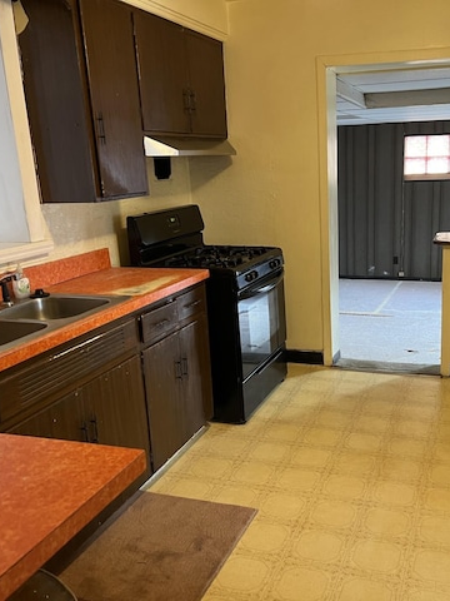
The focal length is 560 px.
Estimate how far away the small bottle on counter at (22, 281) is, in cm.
251.2
